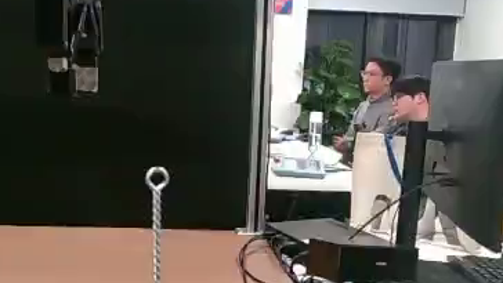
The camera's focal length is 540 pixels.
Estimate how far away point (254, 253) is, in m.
1.220
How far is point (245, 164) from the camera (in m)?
1.355
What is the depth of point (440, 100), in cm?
118.7
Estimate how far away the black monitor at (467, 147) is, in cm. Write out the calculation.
Actual size ≈ 31.4 cm
Endpoints: (459, 227), (477, 61)
Size in the image = √((477 − 459)² + (227 − 61)²) = 167 px
Depth = focal length × actual size / size in the image = 540 × 31.4 / 167 = 101.5 cm
